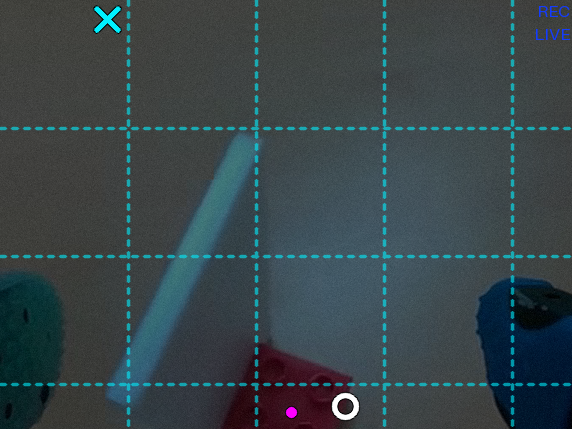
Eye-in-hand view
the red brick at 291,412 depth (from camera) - 8.0 in.
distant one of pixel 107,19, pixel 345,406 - Pixel 107,19.
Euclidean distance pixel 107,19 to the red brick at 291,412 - 7.8 in.
